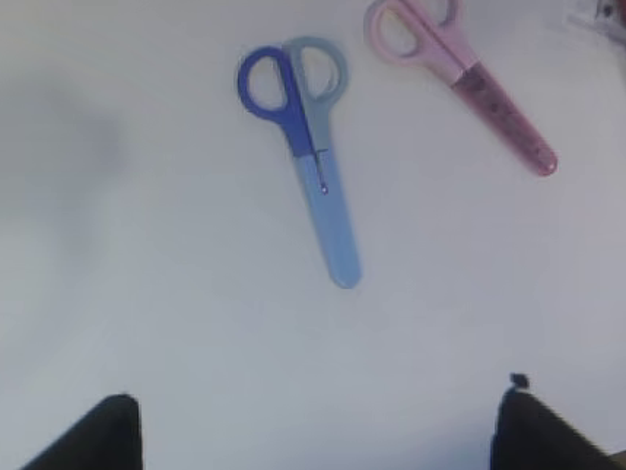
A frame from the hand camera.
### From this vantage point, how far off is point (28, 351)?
About 12.9 inches

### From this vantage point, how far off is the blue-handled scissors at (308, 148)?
About 13.6 inches

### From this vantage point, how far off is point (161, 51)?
About 13.4 inches

